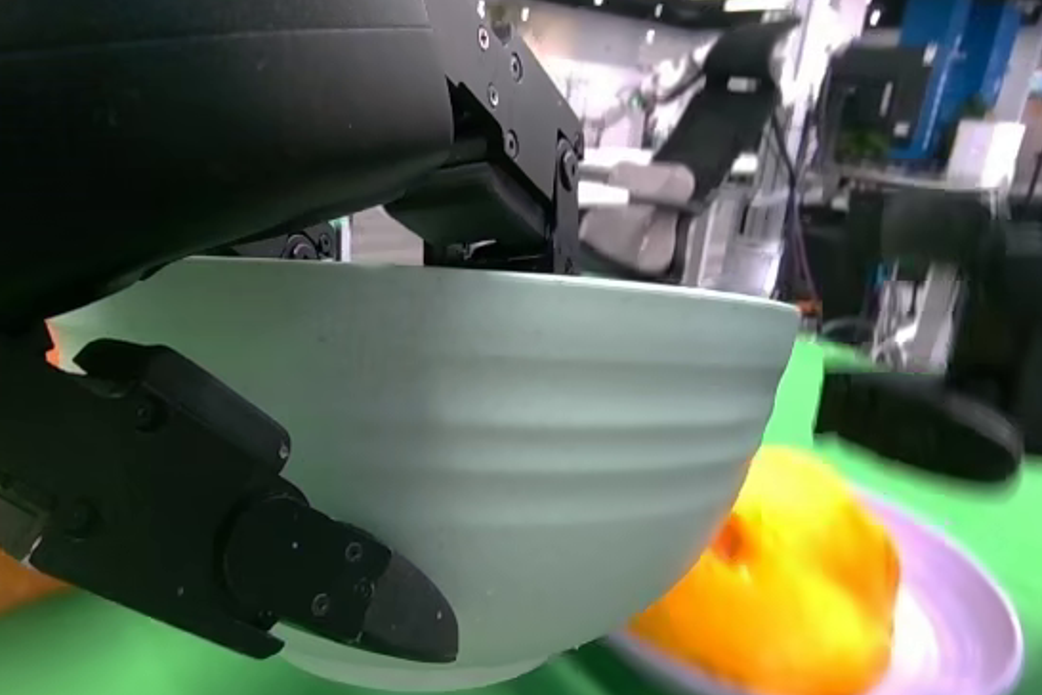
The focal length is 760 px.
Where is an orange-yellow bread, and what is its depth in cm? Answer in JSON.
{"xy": [781, 611], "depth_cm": 27.2}
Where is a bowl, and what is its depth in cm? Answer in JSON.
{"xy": [546, 438], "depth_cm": 14.8}
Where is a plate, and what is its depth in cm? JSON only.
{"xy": [958, 640], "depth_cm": 30.2}
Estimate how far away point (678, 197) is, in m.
1.925
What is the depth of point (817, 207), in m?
3.038
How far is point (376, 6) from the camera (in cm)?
9.1
